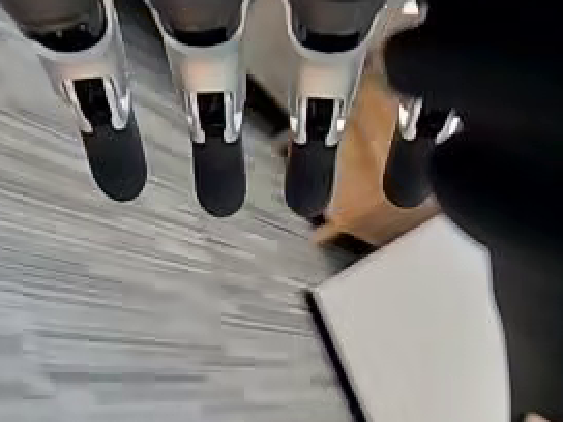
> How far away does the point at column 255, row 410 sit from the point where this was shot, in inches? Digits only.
48.8
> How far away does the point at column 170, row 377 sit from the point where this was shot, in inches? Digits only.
42.8
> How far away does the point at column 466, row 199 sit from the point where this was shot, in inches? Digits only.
2.5
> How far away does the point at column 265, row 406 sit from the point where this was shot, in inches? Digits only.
50.4
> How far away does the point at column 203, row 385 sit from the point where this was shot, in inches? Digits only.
45.3
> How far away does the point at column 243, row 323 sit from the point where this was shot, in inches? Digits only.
55.2
